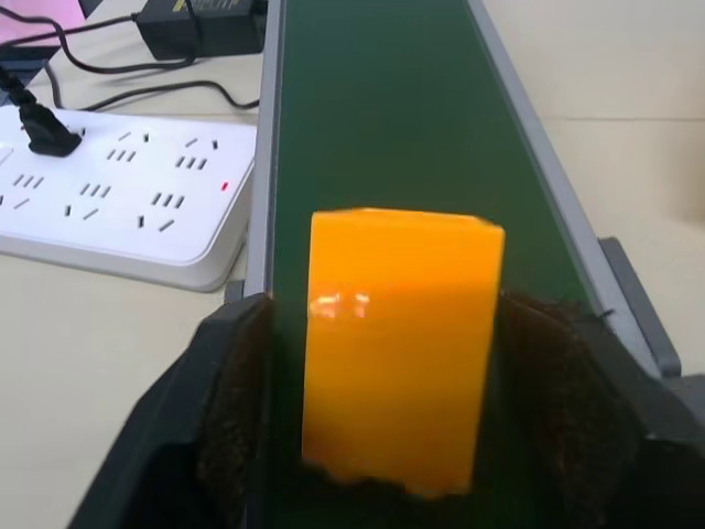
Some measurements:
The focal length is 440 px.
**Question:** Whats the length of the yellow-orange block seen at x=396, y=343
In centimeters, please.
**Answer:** 5.4 cm

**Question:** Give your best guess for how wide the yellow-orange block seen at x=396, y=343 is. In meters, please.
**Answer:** 0.036 m

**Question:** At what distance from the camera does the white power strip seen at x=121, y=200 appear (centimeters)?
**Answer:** 23.7 cm

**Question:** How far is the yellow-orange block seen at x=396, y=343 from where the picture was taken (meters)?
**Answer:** 0.086 m

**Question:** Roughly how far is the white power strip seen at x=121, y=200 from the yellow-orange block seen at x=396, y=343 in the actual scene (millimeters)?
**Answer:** 209 mm

